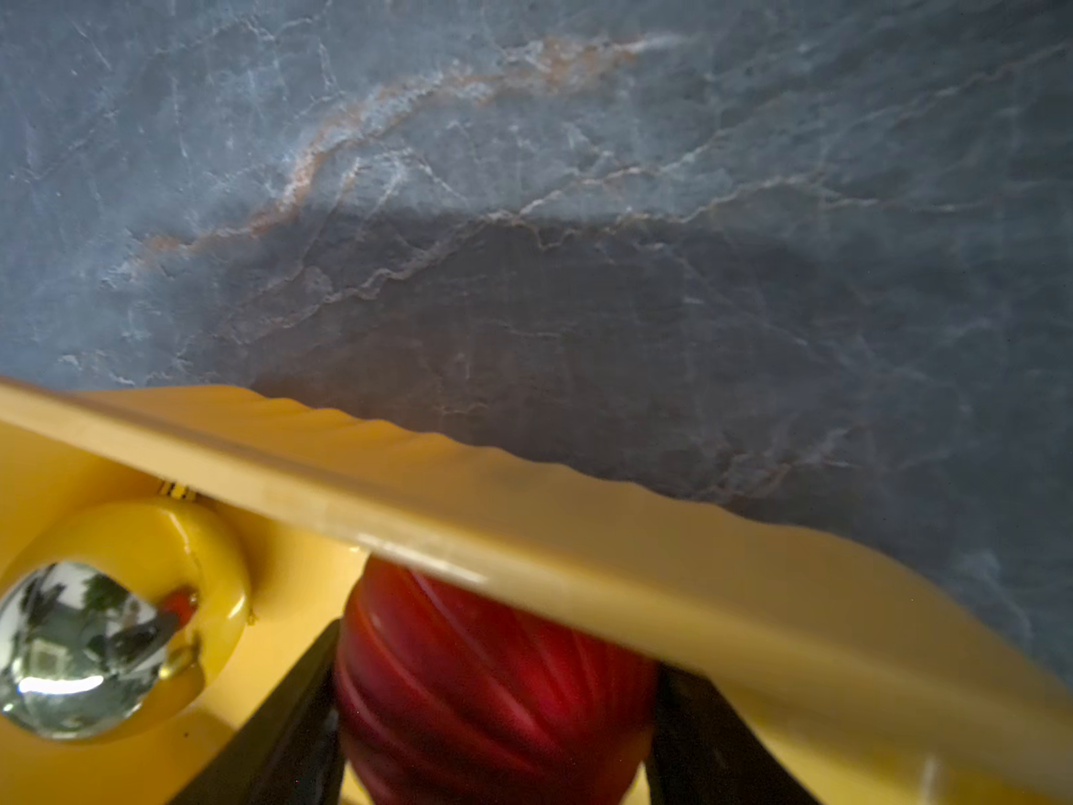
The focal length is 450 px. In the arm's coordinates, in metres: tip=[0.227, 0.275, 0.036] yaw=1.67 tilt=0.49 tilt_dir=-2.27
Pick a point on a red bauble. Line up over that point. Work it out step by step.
Red bauble: at (493, 708)
Going straight down, the gripper lands at: (493, 648)
Offset right in the image ~ 0.010 m
Offset up in the image ~ 0.013 m (as if seen from straight overhead; perspective puts the point's pixel below the landing spot)
Image right, in the arm's axes = (cos(yaw), sin(yaw)) = (cos(1.67), sin(1.67)) = (-0.099, 0.995)
Image up, in the arm's axes = (-sin(yaw), cos(yaw)) = (-0.995, -0.099)
Move = offset right * image right + offset up * image up = 0.010 * (-0.099, 0.995) + 0.013 * (-0.995, -0.099) = (-0.014, 0.009) m
Goal = tip + move = (0.227, 0.275) + (-0.014, 0.009) = (0.213, 0.284) m
Length of the move = sqrt((-0.014)**2 + 0.009**2) = 0.017 m
Lined up to begin with (within 0.02 m)? 0.017 < 0.02, so yes
